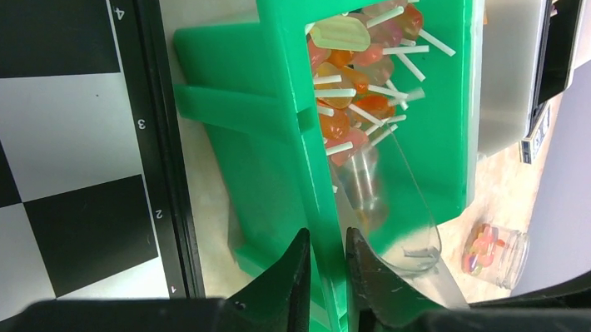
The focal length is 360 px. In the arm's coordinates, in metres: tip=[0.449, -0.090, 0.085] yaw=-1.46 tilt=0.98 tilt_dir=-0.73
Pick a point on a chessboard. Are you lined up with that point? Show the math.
Chessboard: at (80, 234)
Where the gripper would land, going straight down: (244, 205)
Gap right in the picture ≈ -0.076 m
Gap up in the picture ≈ 0.012 m, after correcting for the viewing angle (in raw pixels, the point is below the landing spot)
Picture right, in the arm's axes = (cos(yaw), sin(yaw)) = (cos(-1.46), sin(-1.46)) = (0.111, -0.994)
Picture up, in the arm's axes = (-sin(yaw), cos(yaw)) = (0.994, 0.111)
Move = gap right * picture right + gap up * picture up = -0.076 * (0.111, -0.994) + 0.012 * (0.994, 0.111) = (0.003, 0.077) m
New position = tip + move = (0.449, -0.090) + (0.003, 0.077) = (0.452, -0.013) m
Distance to move = sqrt(0.003^2 + 0.077^2) = 0.077 m
Lined up (within 0.02 m)? 0.077 >= 0.02, so no
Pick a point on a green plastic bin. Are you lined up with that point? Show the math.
Green plastic bin: at (246, 95)
Where the gripper would land, going straight down: (244, 205)
Gap right in the picture ≈ -0.032 m
Gap up in the picture ≈ 0.058 m
Picture right, in the arm's axes = (cos(yaw), sin(yaw)) = (cos(-1.46), sin(-1.46)) = (0.111, -0.994)
Picture up, in the arm's axes = (-sin(yaw), cos(yaw)) = (0.994, 0.111)
Move = gap right * picture right + gap up * picture up = -0.032 * (0.111, -0.994) + 0.058 * (0.994, 0.111) = (0.054, 0.038) m
New position = tip + move = (0.449, -0.090) + (0.054, 0.038) = (0.503, -0.052) m
Distance to move = sqrt(0.054^2 + 0.038^2) = 0.066 m
Lined up (within 0.02 m)? 0.066 >= 0.02, so no
